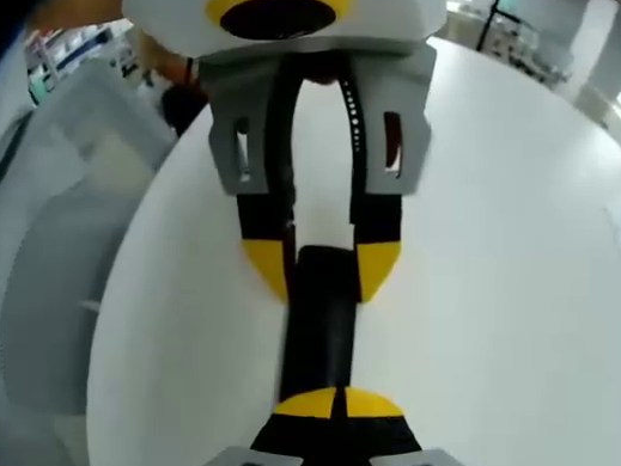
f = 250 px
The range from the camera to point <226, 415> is 121 millimeters.
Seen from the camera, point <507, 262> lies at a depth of 154 millimeters.
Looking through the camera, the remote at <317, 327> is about 132 millimeters away.
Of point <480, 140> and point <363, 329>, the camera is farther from point <480, 140>.
